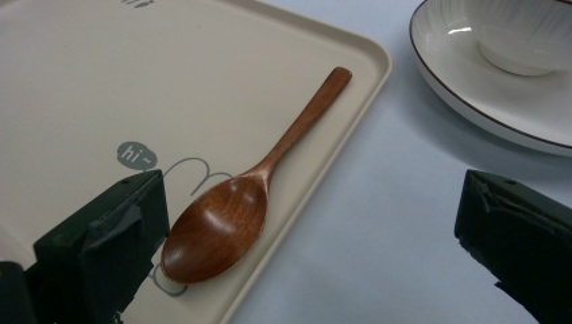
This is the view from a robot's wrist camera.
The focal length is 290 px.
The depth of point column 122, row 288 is 65 mm.
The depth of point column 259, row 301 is 148 mm.
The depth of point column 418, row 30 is 229 mm.
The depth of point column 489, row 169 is 188 mm.
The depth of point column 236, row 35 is 264 mm.
